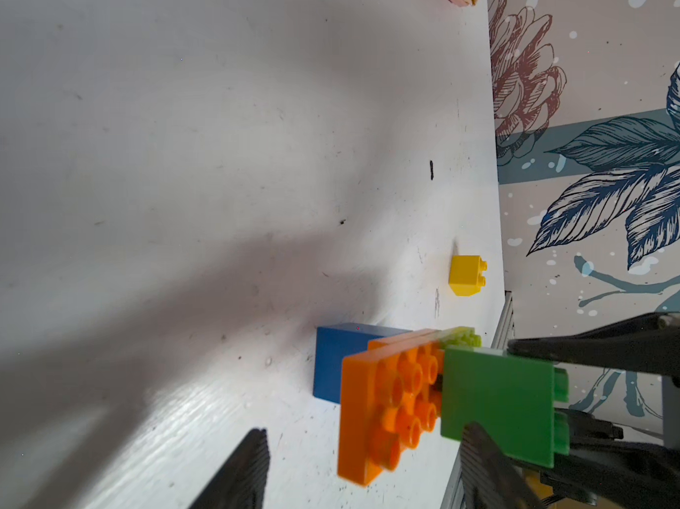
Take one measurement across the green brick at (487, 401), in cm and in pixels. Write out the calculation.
Physical size ≈ 4.3 cm
Edge pixels: (442, 392), (566, 418)
Size in the image = sqrt((566 - 442)^2 + (418 - 392)^2) = 127 px
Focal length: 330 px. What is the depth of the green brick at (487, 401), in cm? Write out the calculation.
Distance from the camera = focal length * physical size / size in the image = 330 * 4.3 / 127 = 11.2 cm
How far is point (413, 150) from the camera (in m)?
0.268
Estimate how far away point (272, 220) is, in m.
0.138
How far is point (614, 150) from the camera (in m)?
0.559
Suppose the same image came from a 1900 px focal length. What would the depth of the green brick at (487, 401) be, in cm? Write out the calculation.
Distance from the camera = focal length * physical size / size in the image = 1900 * 4.3 / 127 = 64.3 cm
